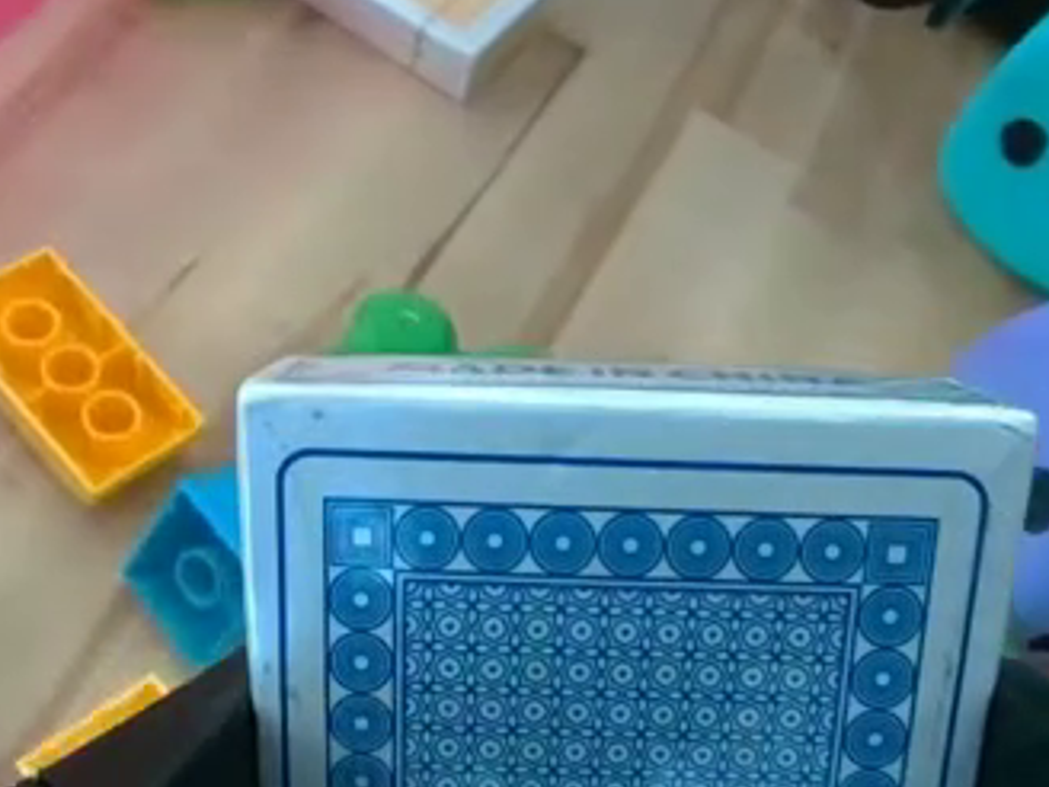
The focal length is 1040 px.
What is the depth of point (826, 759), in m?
0.090
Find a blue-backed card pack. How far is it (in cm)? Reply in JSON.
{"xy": [625, 577], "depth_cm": 8.6}
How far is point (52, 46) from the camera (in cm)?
31.5
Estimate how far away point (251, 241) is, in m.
0.301
